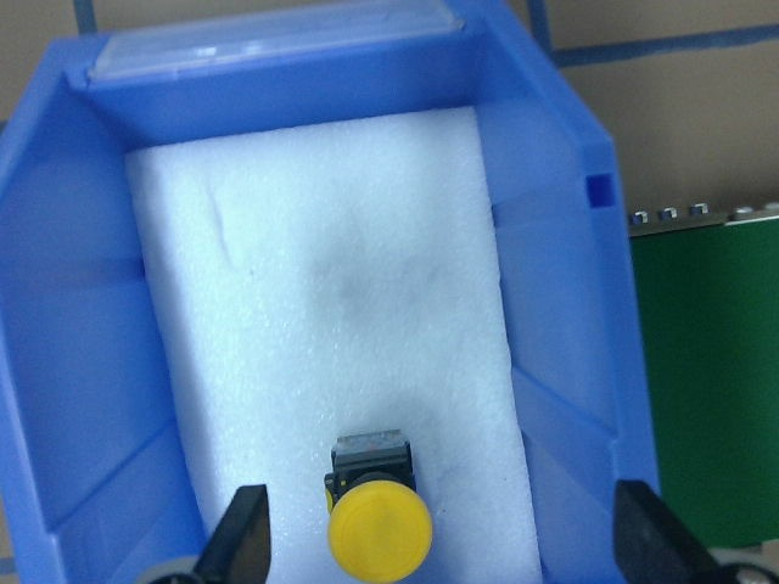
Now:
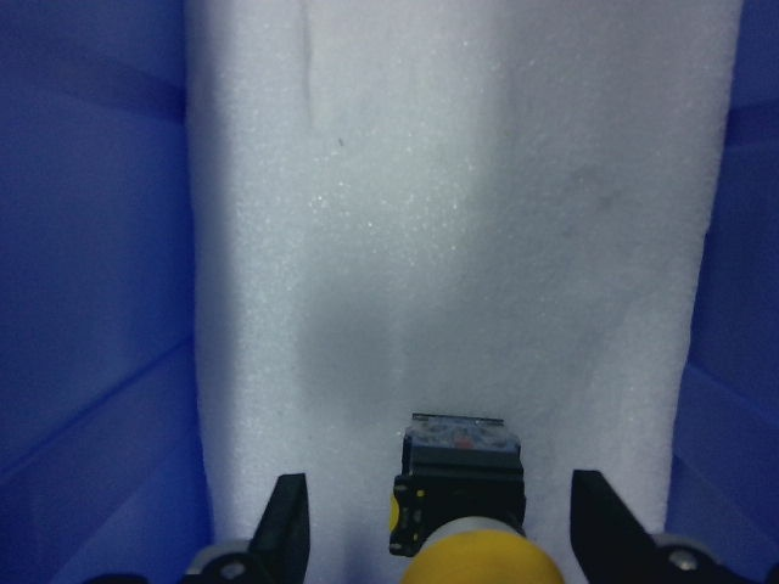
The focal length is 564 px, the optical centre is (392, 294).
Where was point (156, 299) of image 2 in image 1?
[149, 399]
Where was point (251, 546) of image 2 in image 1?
on the gripper
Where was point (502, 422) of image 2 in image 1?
[399, 431]
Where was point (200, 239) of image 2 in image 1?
[170, 353]
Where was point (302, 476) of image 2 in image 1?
[262, 490]
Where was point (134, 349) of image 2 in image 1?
[141, 434]
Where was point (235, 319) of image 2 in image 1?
[204, 401]
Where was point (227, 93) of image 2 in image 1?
[171, 255]
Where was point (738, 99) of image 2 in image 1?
[493, 197]
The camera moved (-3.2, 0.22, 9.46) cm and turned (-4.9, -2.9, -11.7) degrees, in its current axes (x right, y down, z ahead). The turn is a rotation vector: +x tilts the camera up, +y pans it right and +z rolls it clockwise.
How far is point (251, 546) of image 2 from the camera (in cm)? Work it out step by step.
Same point in image 1: it moves with the camera, so can't triangulate
Estimated depth ≈ 11.5 cm
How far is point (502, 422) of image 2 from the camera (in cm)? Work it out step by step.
Same point in image 1: (399, 431)
Lens distortion: small
With the camera's turn undone = (399, 431) rotated by (4.9, 2.9, 11.7) degrees = (404, 383)
Shift in x = 404 - 502 = -98 px
Pixels from centre = 404 - 392 = 12 px
Depth = (focal length × move right - pixels from centre × move ahead) / shift = (564 × (-3.2) - 12 × 9.46) / (-98) = (-1804.8 - 113.52) / (-98) = -1918.32 / (-98) = 19.6 cm
